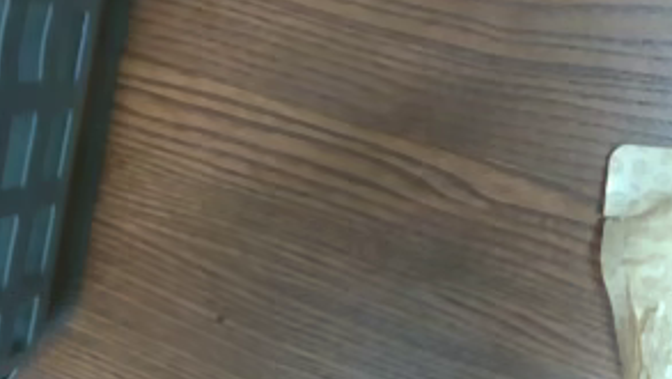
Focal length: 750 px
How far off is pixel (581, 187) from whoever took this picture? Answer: Somewhere near 0.275 m.
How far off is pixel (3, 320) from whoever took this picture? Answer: Somewhere near 0.281 m.
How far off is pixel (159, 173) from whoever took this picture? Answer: Somewhere near 0.329 m.
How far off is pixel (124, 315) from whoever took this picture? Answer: Somewhere near 0.342 m.
